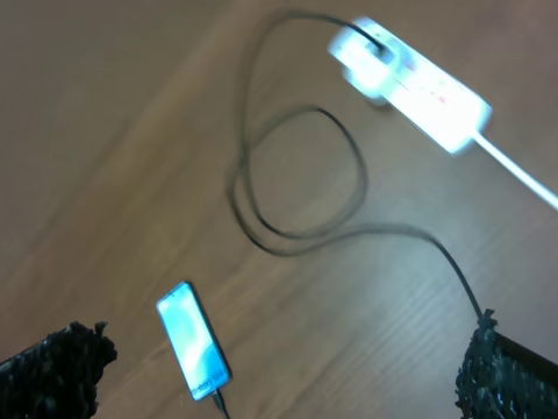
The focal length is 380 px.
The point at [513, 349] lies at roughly 77 mm from the camera.
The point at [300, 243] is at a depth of 503 mm.
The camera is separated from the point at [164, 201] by 639 mm.
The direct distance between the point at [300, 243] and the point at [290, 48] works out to 293 mm.
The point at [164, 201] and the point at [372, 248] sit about 362 mm from each other.
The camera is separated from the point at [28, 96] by 586 mm.
